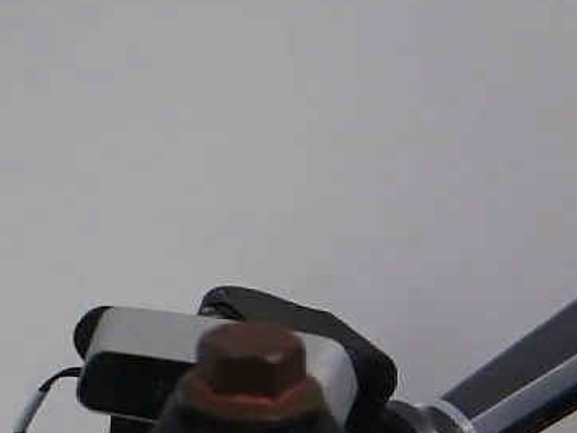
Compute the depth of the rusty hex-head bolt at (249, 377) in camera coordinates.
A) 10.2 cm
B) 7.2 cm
A)
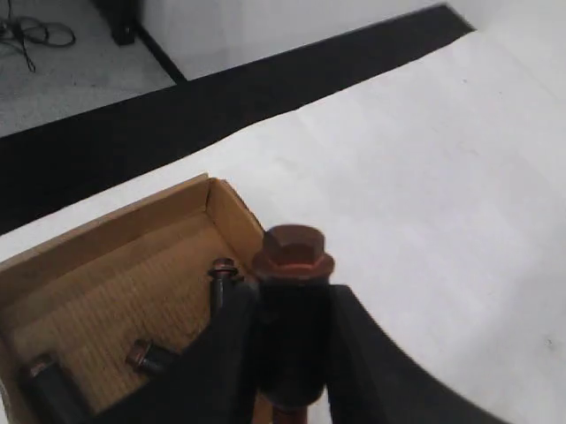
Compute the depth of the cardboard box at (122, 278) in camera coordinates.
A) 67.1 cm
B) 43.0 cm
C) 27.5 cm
C)
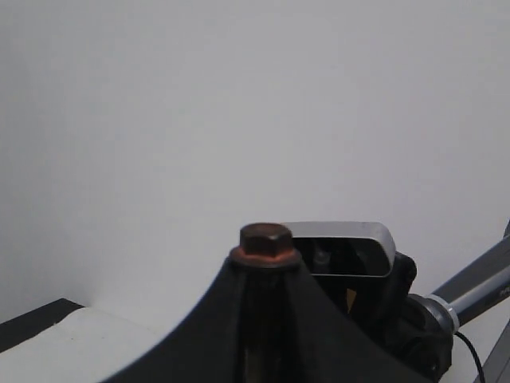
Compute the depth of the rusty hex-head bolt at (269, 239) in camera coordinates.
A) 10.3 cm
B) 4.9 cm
A)
